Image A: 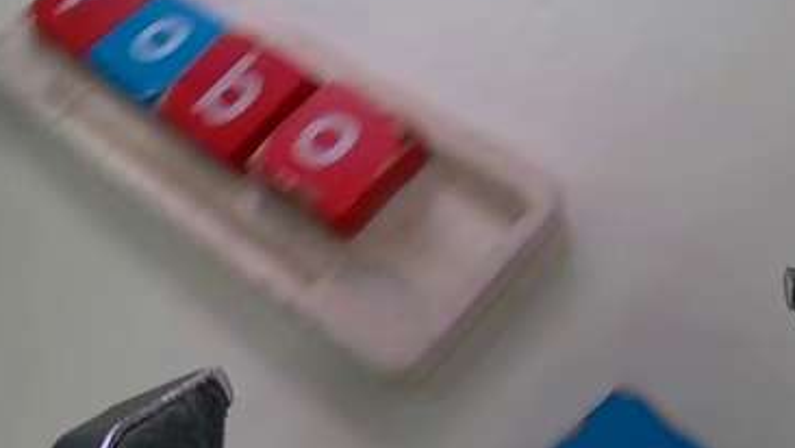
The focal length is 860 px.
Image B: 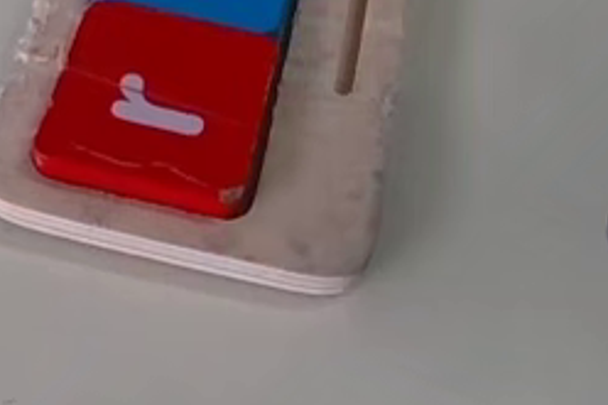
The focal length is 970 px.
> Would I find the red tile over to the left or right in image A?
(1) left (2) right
(1)
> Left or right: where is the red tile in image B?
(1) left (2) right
(1)
